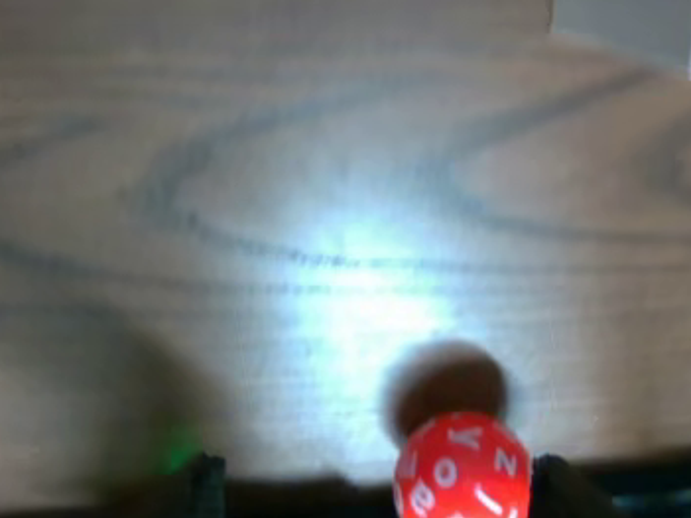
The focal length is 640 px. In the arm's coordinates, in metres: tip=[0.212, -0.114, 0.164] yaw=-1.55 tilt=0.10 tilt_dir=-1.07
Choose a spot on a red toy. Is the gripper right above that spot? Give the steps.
Red toy: pixel (463, 469)
Going straight down, the gripper lands at: (324, 173)
Error right in the picture ~ 0.054 m
Error up in the picture ~ -0.113 m
Picture right, in the arm's axes = (cos(yaw), sin(yaw)) = (cos(-1.55), sin(-1.55)) = (0.021, -1.000)
Picture up, in the arm's axes = (-sin(yaw), cos(yaw)) = (1.000, 0.021)
Move = error right * picture right + error up * picture up = 0.054 * (0.021, -1.000) + (-0.113) * (1.000, 0.021) = (-0.112, -0.056) m
New position = tip + move = (0.212, -0.114) + (-0.112, -0.056) = (0.100, -0.170) m
Distance to move = sqrt((-0.112)**2 + (-0.056)**2) = 0.125 m
Lined up (within 0.02 m)? 0.125 >= 0.02, so no
